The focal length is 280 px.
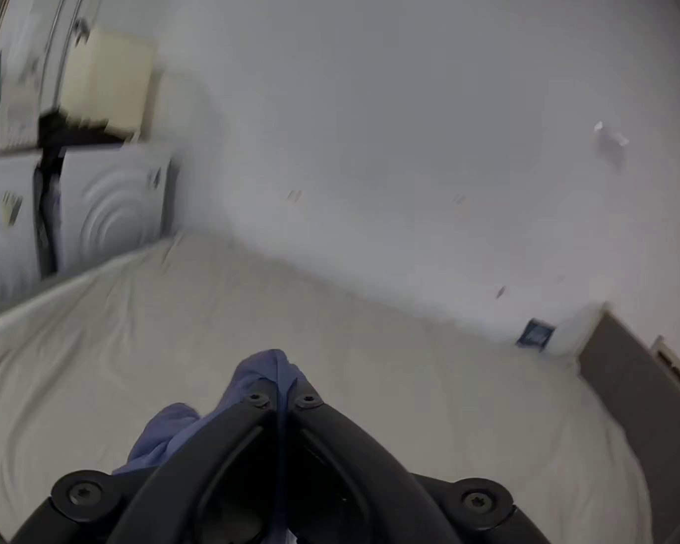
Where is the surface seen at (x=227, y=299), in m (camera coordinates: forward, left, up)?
(0.762, 0.319, -0.081)

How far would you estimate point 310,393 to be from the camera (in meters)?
0.096

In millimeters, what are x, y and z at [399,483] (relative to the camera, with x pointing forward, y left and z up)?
(54, -16, -49)

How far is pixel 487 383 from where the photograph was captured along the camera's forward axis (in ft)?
2.600

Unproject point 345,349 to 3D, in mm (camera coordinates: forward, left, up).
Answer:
(747, -20, -209)

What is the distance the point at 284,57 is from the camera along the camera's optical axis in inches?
36.62

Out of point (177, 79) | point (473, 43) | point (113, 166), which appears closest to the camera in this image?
point (113, 166)

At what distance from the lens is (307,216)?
1.148 m

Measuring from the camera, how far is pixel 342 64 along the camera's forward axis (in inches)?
36.10

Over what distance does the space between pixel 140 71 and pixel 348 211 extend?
1.159 m

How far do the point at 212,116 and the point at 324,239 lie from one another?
0.767 metres

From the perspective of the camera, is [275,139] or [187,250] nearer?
[187,250]

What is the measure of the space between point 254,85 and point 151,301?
3.184 ft

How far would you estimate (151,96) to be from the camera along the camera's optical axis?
1048 mm

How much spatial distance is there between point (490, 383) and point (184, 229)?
146.6cm

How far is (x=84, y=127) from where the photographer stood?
613 millimetres

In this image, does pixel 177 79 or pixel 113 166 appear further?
pixel 177 79

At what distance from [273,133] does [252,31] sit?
51.1 centimetres

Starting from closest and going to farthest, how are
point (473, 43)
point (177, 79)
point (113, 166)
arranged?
point (113, 166), point (473, 43), point (177, 79)

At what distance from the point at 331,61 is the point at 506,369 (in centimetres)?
133.2

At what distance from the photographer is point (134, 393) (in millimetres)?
389

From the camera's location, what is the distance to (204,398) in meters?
0.453
